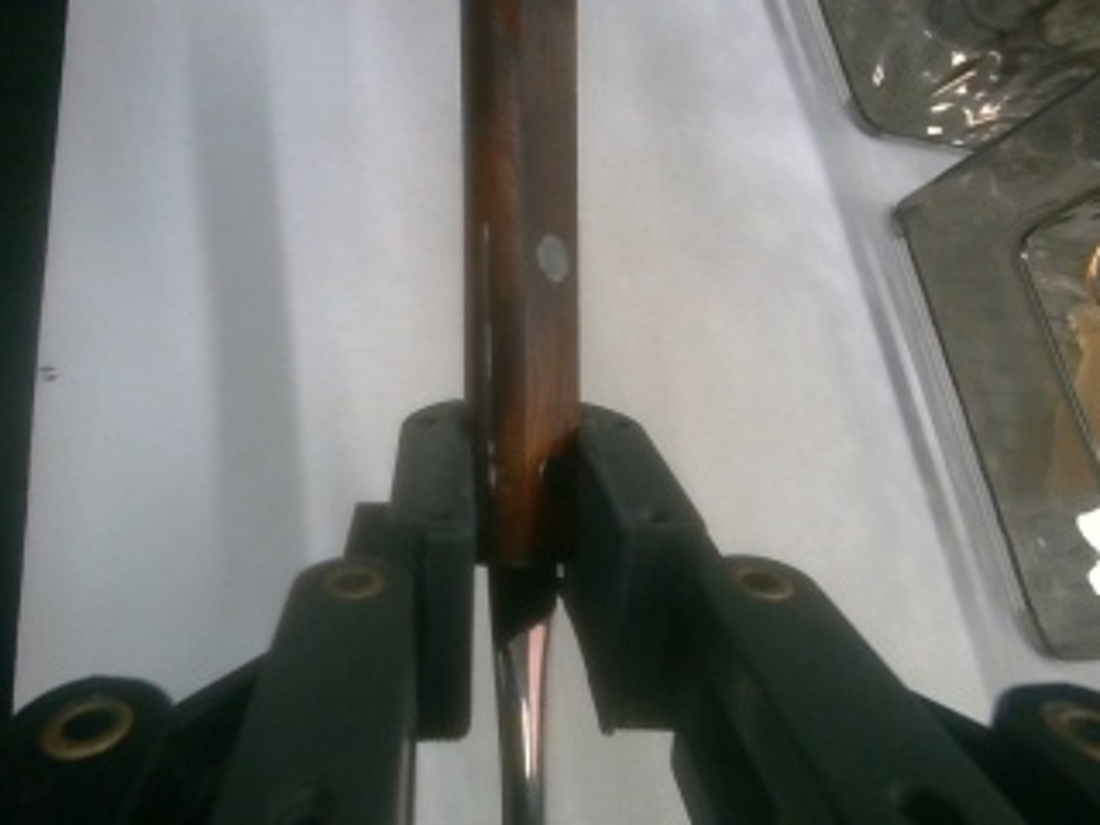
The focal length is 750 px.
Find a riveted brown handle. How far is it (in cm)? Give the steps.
Location: (524, 438)
Opposite edges: (465, 284), (575, 282)
Size in the image = sqrt((575 - 465)^2 + (284 - 282)^2) = 110 px
Real size: about 1.2 cm
Depth = focal length * real size / size in the image = 750 * 1.2 / 110 = 8.2 cm
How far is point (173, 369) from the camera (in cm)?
14.2
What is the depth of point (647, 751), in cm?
15.3
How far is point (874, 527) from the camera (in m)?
0.20
